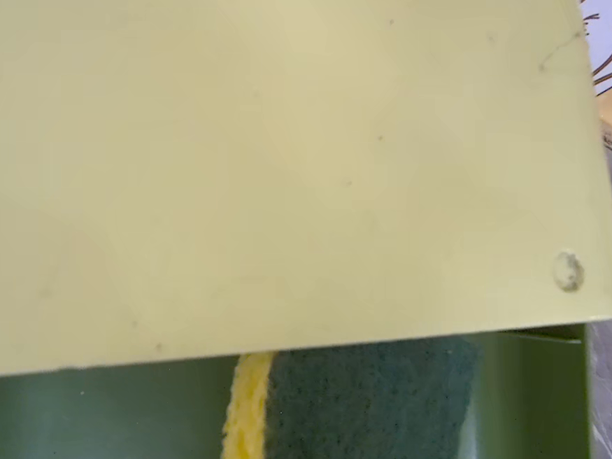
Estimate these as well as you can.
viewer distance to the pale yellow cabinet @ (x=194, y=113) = 102 millimeters
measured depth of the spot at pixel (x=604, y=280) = 122 millimeters
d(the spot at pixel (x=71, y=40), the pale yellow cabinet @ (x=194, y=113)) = 28 millimeters
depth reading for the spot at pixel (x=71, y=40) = 99 millimeters
